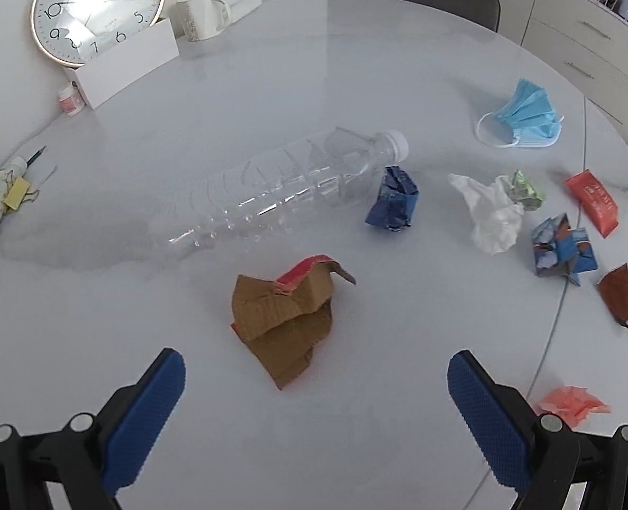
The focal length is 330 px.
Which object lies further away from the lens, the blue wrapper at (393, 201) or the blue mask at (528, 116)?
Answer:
blue mask
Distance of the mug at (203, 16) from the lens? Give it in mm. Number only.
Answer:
480
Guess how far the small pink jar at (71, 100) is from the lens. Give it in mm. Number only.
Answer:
401
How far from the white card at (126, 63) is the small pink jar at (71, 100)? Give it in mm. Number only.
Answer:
117
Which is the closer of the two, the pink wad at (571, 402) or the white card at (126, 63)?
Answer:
pink wad
